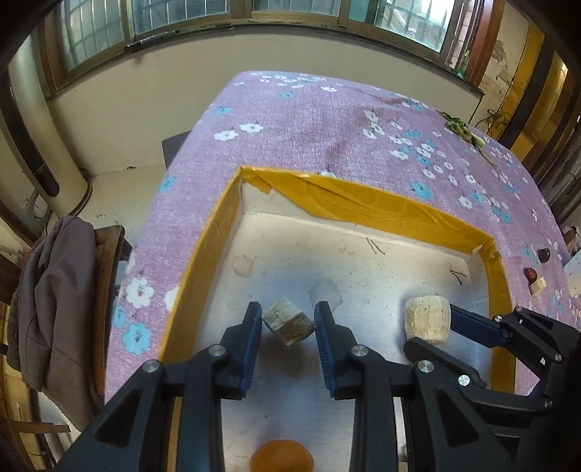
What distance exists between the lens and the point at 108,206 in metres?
1.086

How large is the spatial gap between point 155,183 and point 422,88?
1649 millimetres

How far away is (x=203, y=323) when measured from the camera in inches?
4.74

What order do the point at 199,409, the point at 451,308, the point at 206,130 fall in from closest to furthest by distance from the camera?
the point at 199,409
the point at 451,308
the point at 206,130

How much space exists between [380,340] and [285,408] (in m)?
0.074

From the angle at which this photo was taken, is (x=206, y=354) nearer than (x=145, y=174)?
Yes

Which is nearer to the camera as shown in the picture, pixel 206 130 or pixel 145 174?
pixel 206 130

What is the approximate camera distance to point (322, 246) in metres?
0.158

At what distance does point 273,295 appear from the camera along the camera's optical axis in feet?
0.450

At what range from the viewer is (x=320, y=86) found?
310mm

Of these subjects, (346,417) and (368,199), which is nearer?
(346,417)

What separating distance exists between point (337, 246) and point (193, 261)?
10.2cm

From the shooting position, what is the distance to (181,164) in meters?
0.197

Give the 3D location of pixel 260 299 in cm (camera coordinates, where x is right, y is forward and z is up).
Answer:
(-1.6, 13.5, -3.1)

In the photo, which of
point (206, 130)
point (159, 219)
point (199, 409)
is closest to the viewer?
point (199, 409)

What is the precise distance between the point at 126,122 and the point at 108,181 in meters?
0.517

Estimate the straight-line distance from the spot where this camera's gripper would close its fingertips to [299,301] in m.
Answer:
0.011

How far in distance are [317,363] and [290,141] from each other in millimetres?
213

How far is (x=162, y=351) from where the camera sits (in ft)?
0.253

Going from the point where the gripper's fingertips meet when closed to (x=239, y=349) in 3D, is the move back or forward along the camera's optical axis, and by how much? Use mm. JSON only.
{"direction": "back", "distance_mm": 51}

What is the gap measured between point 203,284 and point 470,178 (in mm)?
378

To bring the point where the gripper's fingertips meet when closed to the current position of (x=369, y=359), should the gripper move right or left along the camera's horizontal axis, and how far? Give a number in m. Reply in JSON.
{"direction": "right", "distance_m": 0.030}

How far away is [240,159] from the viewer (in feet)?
0.659

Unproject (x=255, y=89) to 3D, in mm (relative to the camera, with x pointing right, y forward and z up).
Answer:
(-52, 299, 266)

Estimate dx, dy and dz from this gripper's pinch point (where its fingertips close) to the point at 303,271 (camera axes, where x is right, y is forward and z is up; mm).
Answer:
(11, 17, 21)

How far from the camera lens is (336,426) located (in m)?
0.099

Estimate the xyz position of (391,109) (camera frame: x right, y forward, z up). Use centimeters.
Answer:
(19.1, 31.4, 25.6)
